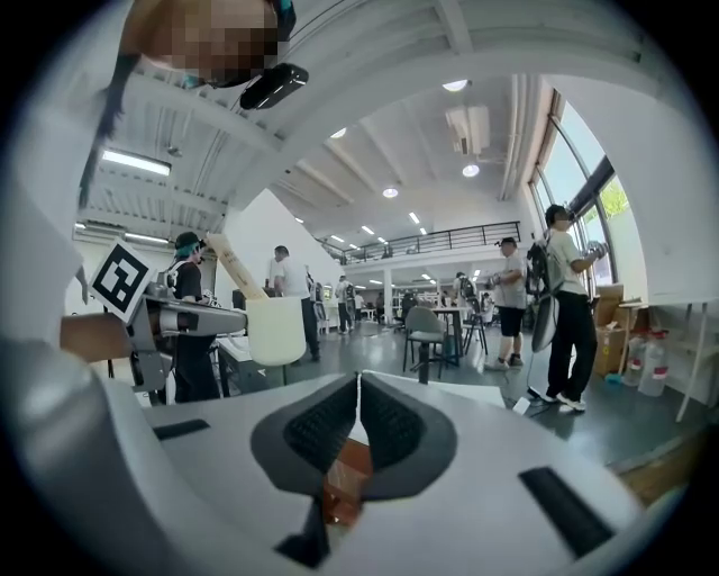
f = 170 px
the spot at (x=382, y=183) observed depth: 6.9 meters
estimated depth of the spot at (x=337, y=194): 7.2 meters
foreground pick, the spot at (x=291, y=300) vs the spot at (x=457, y=225): The spot at (x=291, y=300)
